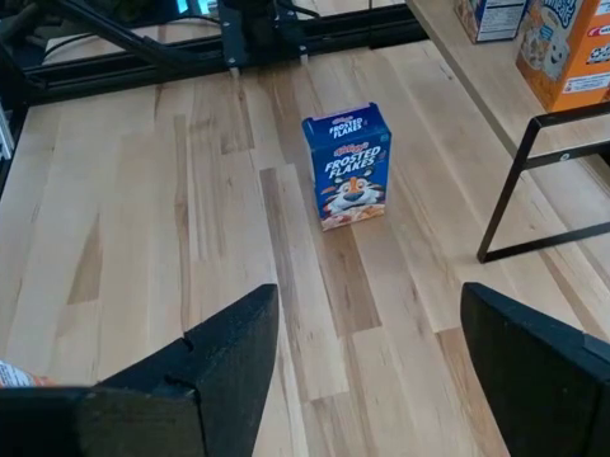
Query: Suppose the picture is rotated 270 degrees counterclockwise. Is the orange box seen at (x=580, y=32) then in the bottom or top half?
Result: Bottom
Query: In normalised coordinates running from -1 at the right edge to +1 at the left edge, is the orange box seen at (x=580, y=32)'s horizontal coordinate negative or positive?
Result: Negative
